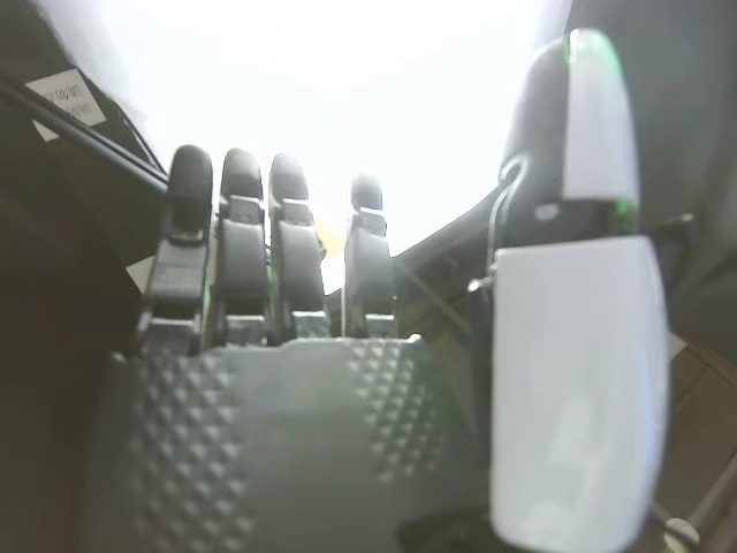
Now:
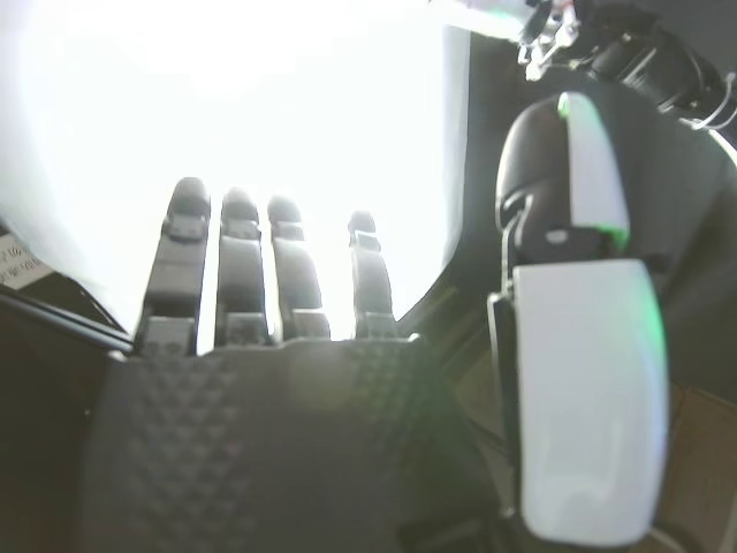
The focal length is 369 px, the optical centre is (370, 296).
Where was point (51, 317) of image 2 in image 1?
[90, 141]
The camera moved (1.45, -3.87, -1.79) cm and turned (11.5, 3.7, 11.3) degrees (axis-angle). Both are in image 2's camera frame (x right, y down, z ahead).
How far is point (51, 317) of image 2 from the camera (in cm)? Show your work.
Match in image 1: (90, 141)
Lens distortion: too large to triangulate
Estimated depth ≈ 30.6 cm
